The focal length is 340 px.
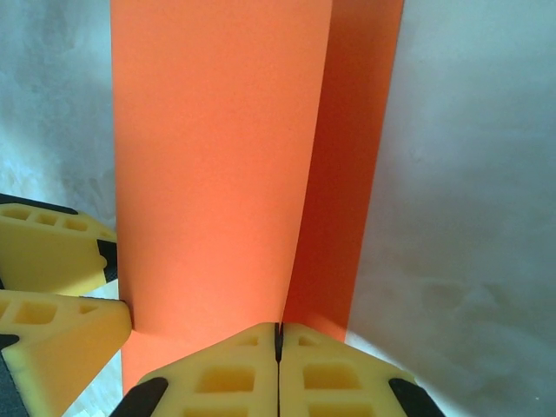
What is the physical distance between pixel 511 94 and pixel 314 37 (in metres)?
0.044

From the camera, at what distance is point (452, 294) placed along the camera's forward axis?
0.264 ft

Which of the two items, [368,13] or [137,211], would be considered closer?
[368,13]

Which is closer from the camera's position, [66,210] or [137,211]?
[137,211]

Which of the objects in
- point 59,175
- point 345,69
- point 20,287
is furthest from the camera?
point 59,175

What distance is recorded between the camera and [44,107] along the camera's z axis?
198 mm

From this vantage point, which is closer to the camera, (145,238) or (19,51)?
(145,238)

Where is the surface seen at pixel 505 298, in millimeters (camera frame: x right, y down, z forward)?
(50, 19, 74)

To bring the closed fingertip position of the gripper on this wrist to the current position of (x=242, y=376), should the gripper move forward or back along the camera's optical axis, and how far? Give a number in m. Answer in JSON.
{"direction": "back", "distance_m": 0.023}

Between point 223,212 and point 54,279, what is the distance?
0.106 m

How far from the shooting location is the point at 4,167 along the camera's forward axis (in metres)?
0.260

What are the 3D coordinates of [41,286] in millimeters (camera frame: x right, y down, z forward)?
(-108, 34, 154)

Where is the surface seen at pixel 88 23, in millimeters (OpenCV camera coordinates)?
(-87, -86, 154)

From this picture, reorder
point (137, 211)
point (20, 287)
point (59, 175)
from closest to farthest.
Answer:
1. point (137, 211)
2. point (20, 287)
3. point (59, 175)

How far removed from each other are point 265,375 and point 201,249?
0.169ft

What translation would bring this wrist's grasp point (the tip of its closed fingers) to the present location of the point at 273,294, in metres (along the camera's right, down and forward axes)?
(-0.002, -0.011, 0.007)

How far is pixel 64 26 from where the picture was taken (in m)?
0.168

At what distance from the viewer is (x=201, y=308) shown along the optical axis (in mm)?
113

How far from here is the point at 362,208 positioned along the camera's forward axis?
0.294 feet

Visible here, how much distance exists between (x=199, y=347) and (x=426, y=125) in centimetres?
9.8

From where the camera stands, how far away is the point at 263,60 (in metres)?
0.087

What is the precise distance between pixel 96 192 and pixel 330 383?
15.6 cm

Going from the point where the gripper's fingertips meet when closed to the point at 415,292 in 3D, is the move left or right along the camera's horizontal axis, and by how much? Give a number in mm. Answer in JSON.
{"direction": "right", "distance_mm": 34}

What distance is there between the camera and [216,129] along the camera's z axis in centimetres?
9.7

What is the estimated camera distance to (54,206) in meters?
0.166

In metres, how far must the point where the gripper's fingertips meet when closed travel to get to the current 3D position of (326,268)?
0.024
